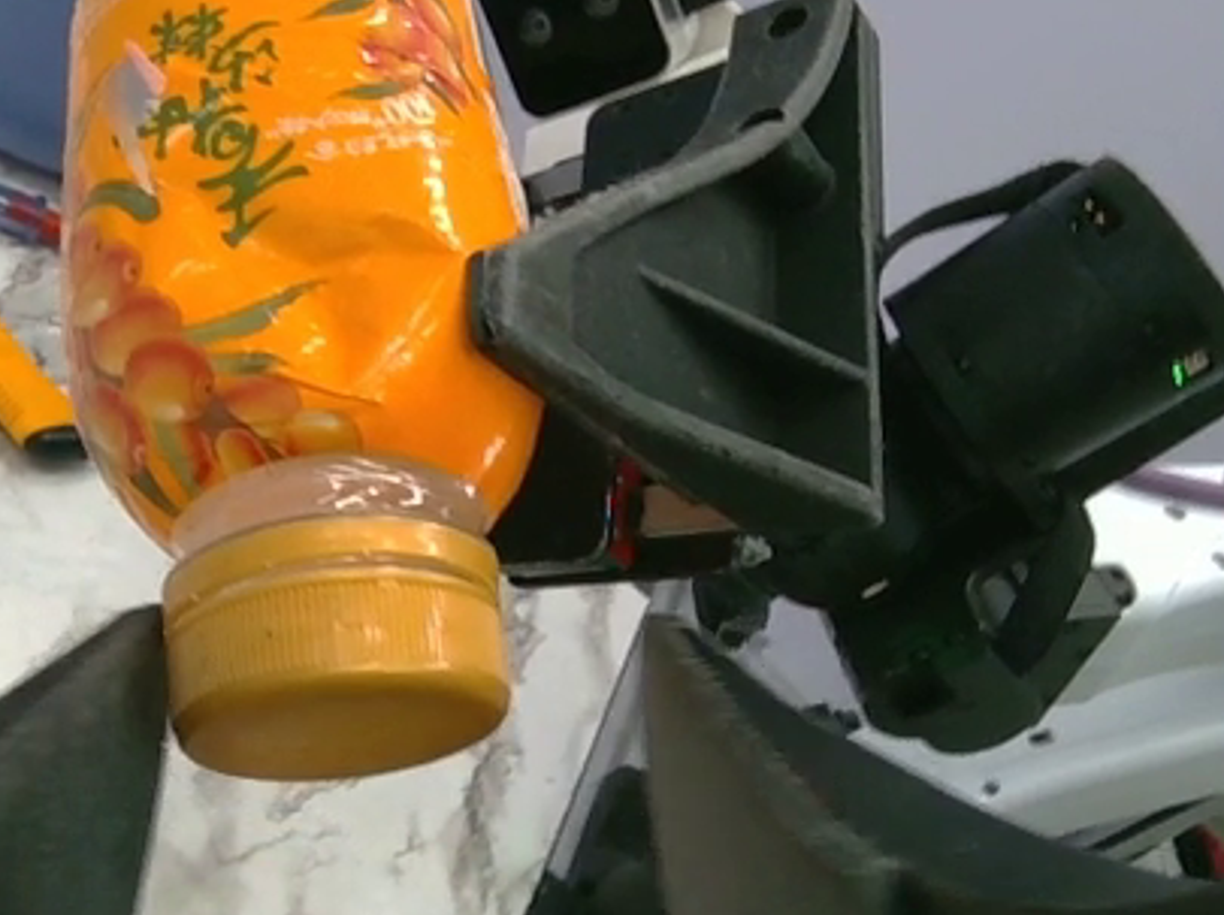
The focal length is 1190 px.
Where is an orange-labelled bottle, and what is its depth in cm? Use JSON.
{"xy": [288, 179], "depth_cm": 14.1}
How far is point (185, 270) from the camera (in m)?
0.139
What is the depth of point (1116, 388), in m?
0.248
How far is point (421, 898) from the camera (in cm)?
48.0
